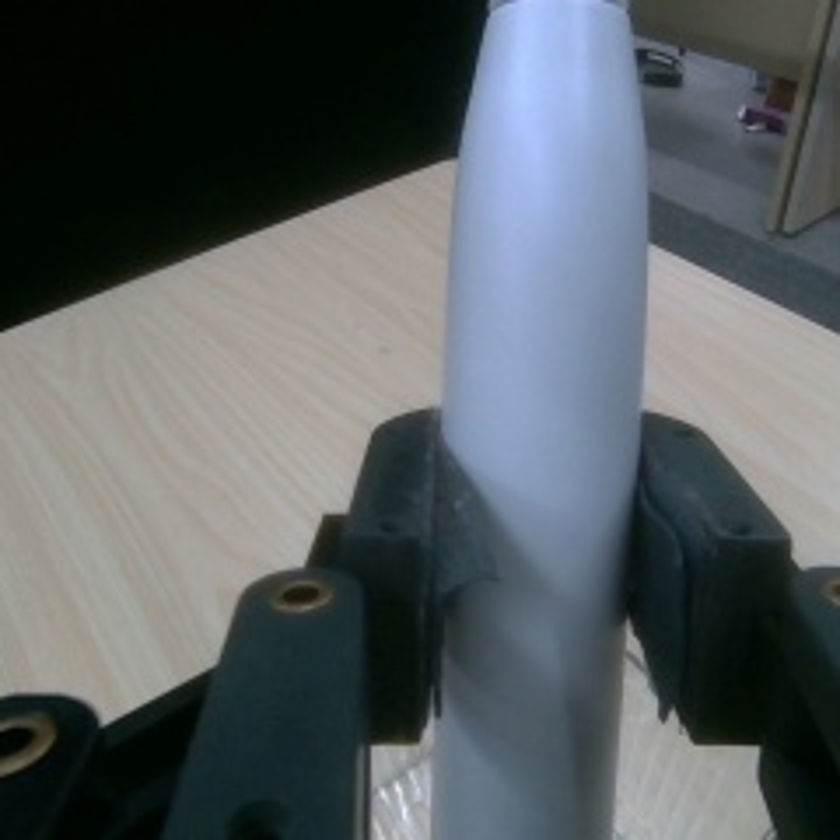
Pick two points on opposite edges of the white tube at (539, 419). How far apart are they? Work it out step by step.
Physical size ≈ 2.3 cm
Opposite edges: (442, 415), (638, 425)
Apparent size = √((638 - 442)² + (425 - 415)²) = 196 px
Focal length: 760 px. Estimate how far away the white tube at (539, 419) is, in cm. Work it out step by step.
Depth = focal length × physical size / apparent size = 760 × 2.3 / 196 = 8.9 cm
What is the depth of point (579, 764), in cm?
9.0
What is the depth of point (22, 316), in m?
0.563
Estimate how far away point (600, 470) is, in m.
0.086
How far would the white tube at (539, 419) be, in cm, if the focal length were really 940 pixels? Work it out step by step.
Depth = focal length × physical size / apparent size = 940 × 2.3 / 196 = 11.0 cm
